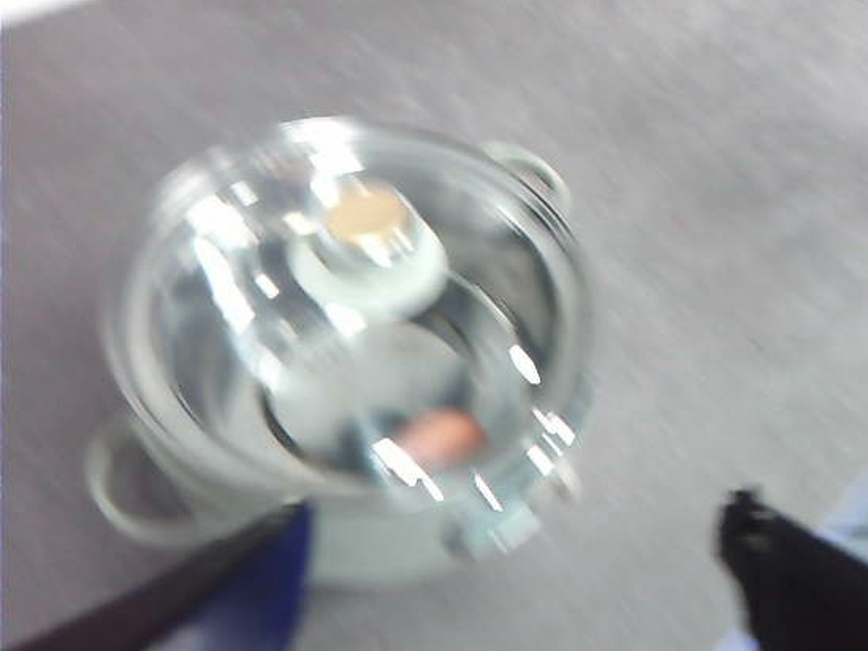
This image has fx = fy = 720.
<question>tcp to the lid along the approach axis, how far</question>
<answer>7.9 in</answer>
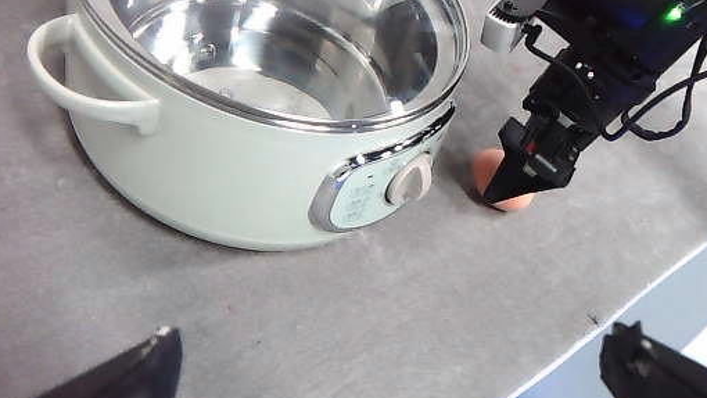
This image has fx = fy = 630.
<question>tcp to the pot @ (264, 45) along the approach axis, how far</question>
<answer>15.8 in</answer>
